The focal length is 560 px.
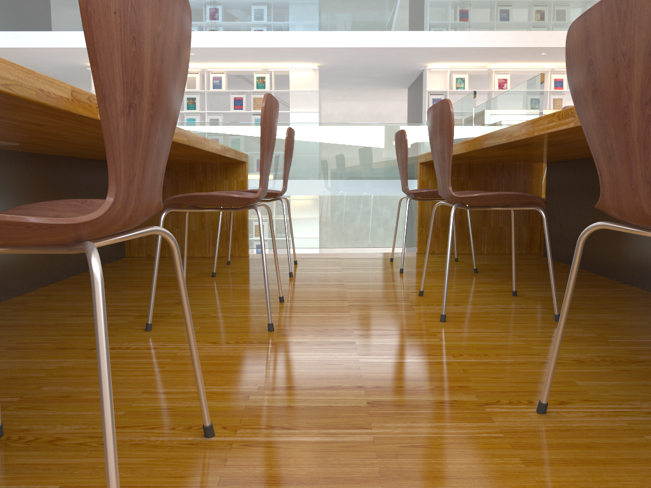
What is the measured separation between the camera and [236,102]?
29.9ft

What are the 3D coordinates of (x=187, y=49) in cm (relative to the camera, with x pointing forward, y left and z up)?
(84, 20, 29)

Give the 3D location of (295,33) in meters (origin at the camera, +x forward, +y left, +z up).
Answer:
(7.85, 0.41, 2.93)

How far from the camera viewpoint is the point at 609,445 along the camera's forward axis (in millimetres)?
928

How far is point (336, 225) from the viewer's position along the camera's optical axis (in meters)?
3.49

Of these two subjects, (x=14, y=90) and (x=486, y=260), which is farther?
(x=486, y=260)

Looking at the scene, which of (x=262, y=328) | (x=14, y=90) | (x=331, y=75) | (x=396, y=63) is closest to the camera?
(x=14, y=90)

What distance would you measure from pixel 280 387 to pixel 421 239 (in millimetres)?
2418

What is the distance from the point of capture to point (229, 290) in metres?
2.28

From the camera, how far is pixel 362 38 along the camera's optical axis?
785cm

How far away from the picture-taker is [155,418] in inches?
40.7

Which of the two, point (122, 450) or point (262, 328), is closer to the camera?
point (122, 450)

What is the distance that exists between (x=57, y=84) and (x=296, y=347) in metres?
0.84

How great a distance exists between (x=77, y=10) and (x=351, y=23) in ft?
12.7

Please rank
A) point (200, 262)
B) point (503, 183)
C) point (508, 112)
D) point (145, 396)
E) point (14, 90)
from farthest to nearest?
1. point (508, 112)
2. point (503, 183)
3. point (200, 262)
4. point (145, 396)
5. point (14, 90)

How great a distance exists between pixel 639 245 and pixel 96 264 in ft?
7.63

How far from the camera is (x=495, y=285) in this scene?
7.85ft

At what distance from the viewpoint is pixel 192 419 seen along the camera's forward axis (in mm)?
1031

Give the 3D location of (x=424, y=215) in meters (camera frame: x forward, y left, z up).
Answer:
(3.47, -0.61, 0.17)

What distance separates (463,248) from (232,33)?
569 cm

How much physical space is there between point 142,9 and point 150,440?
2.23ft

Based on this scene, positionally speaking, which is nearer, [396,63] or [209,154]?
[209,154]

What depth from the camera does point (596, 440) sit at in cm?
95
